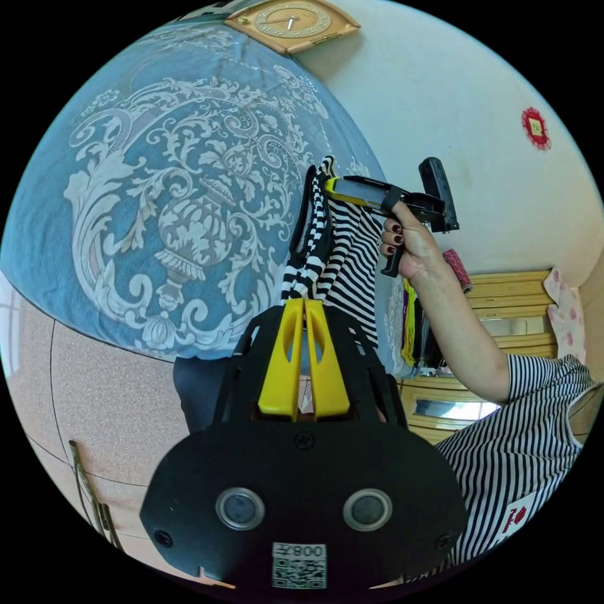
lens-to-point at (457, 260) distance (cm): 168.1
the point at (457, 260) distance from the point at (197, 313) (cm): 262.3
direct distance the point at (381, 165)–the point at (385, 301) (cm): 124.1
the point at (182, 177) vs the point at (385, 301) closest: point at (182, 177)
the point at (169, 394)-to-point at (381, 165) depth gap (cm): 35.8
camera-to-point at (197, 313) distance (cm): 21.2
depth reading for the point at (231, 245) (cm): 25.8
